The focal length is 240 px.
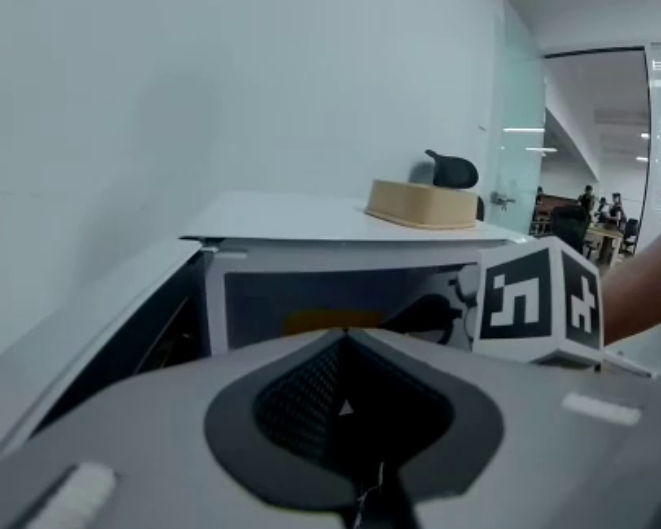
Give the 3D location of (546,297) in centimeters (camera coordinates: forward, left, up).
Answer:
(10.0, -10.8, -2.2)

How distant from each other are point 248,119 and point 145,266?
705 millimetres

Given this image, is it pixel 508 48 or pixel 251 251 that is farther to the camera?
pixel 508 48

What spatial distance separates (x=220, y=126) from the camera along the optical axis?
24.51 inches

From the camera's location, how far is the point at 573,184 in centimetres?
376.0

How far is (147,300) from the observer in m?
0.095

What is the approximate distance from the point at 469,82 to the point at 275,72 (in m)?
1.061

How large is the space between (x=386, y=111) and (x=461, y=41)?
71.2 cm

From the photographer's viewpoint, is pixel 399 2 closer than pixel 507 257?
No

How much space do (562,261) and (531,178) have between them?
2.066 meters

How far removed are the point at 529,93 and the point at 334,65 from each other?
1.627 metres

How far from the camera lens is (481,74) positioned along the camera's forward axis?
0.975 meters

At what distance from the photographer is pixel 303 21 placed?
0.571m

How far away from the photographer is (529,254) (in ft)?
0.386

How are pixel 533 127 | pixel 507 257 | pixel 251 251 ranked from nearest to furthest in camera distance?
pixel 507 257 < pixel 251 251 < pixel 533 127

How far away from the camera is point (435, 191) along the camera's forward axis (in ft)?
0.829

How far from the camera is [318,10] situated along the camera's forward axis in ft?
1.862

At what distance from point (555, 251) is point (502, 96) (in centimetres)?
170.4

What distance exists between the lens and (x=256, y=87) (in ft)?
2.020

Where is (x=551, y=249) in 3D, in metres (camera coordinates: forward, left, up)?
(0.104, -0.118, 0.002)

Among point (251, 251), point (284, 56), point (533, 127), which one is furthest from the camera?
point (533, 127)

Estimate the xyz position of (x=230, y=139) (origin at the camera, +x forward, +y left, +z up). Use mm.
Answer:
(651, 310, 365)

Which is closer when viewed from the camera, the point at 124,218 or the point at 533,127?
the point at 124,218
